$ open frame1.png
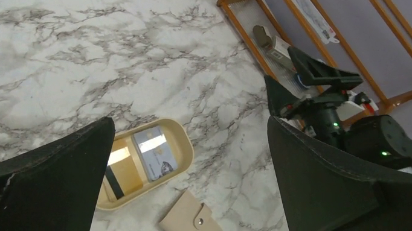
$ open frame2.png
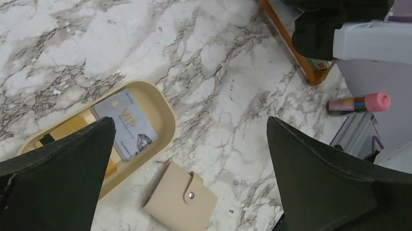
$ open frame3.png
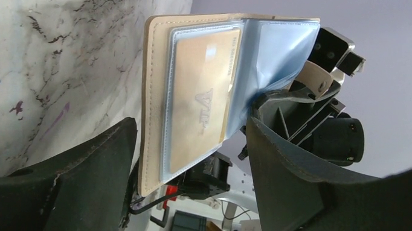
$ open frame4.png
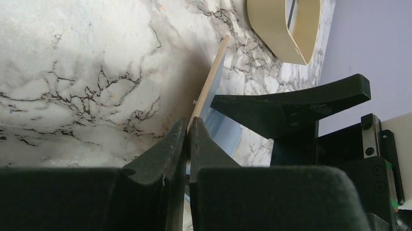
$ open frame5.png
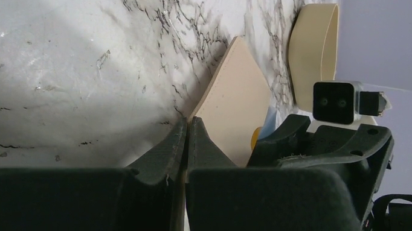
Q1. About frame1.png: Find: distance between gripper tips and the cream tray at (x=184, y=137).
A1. From the end effector fingertips to the cream tray at (x=184, y=137) it is 13.6 in.

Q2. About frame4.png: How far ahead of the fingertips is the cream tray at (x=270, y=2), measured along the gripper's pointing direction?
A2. The approach depth from the fingertips to the cream tray at (x=270, y=2) is about 5.5 in.

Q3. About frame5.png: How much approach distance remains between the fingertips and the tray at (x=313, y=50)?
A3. The fingertips would draw even with the tray at (x=313, y=50) after a forward move of 6.0 in.

